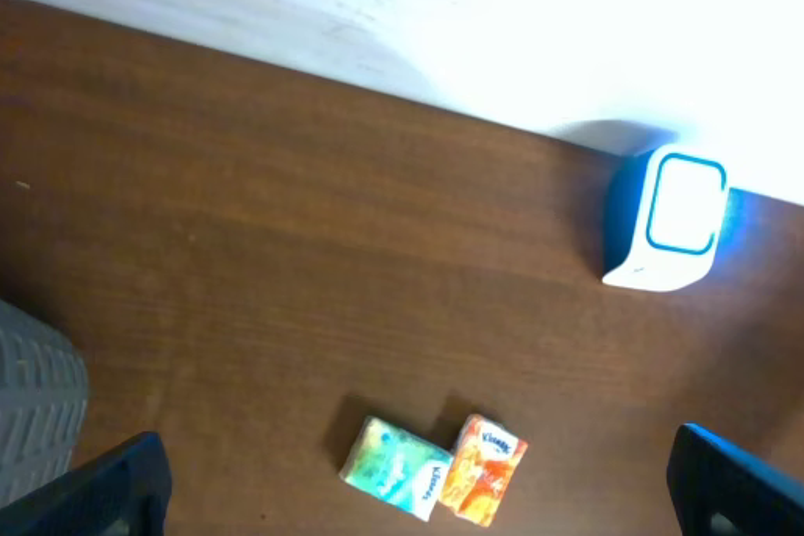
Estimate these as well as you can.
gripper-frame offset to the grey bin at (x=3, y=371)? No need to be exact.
The fingertips will meet the grey bin at (x=3, y=371) after a gripper-frame move of 184 millimeters to the left, 62 millimeters down and 109 millimeters forward.
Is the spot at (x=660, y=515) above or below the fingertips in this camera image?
In the camera image, the spot at (x=660, y=515) is below the fingertips.
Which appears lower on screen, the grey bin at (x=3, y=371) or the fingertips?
The fingertips are lower in the image.
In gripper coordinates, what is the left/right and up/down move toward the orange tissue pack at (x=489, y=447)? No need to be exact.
It's 54 millimeters to the right and 236 millimeters down in the gripper's frame.
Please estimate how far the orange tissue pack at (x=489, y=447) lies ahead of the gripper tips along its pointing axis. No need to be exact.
Close to 241 millimeters.
